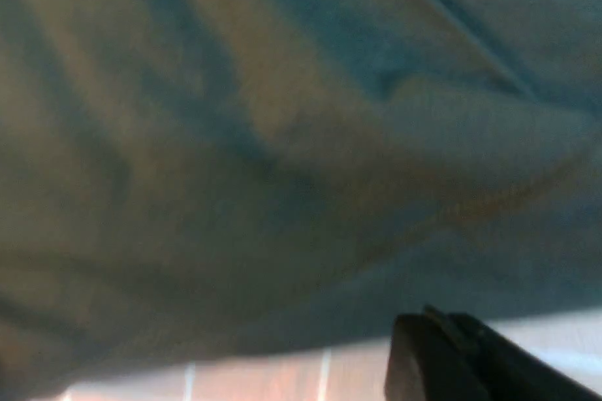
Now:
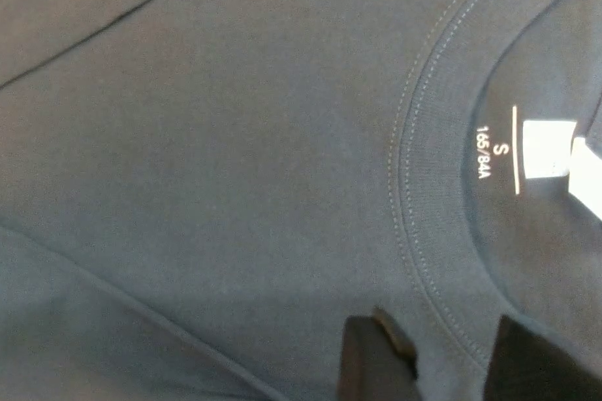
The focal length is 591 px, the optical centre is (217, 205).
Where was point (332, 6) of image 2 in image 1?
out of view
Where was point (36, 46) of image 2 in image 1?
out of view
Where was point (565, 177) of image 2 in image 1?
out of view
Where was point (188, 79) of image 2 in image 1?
out of view
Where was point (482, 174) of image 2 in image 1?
out of view
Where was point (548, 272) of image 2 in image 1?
out of view
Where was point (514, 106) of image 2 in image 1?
out of view
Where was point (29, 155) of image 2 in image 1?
out of view
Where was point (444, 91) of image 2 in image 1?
out of view
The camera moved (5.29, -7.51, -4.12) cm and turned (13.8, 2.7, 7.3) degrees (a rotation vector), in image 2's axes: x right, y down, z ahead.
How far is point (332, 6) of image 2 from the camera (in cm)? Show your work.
Match in image 1: out of view, so can't triangulate
Estimated depth ≈ 21.9 cm
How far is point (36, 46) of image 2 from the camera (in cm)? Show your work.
Match in image 1: out of view, so can't triangulate
Estimated depth ≈ 23.3 cm
